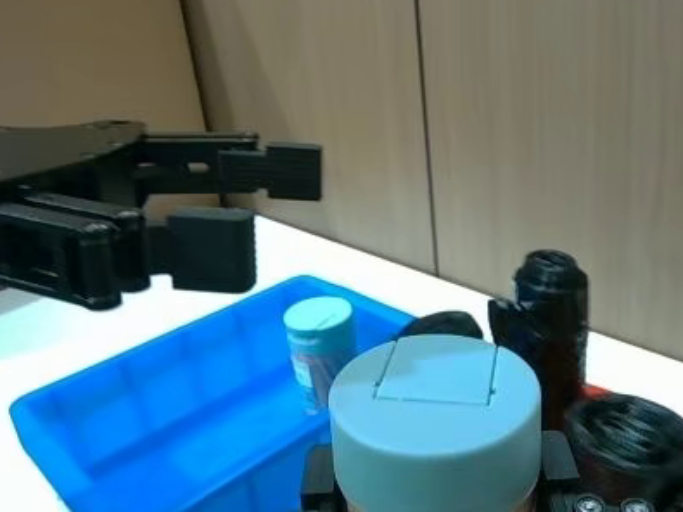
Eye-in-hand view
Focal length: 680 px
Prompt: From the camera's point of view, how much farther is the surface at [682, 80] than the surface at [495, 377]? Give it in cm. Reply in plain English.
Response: About 30.1 centimeters further away.

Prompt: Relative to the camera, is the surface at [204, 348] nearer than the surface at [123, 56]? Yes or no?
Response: yes

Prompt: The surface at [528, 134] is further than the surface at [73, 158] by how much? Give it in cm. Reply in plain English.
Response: Around 37.4 centimeters, I think.

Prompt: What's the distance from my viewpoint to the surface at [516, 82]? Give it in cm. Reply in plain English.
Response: That's 55.2 centimeters.

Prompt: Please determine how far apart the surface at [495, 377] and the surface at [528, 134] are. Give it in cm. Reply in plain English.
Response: That's roughly 45.4 centimeters.

